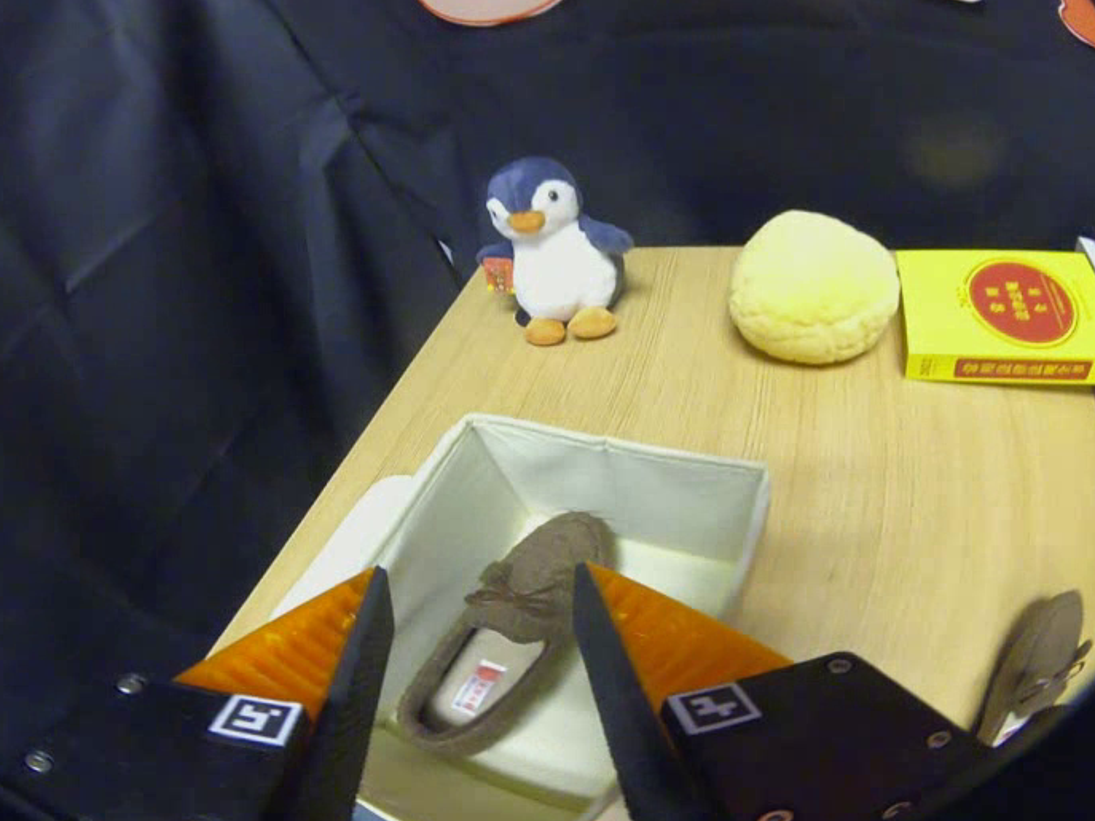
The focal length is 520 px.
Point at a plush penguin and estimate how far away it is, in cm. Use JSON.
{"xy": [552, 252], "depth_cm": 53.0}
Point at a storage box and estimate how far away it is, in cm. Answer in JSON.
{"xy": [679, 501], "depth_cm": 27.6}
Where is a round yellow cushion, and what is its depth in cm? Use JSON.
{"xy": [812, 286], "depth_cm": 37.1}
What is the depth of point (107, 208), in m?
0.577
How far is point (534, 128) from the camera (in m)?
0.702
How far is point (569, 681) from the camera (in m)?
0.297
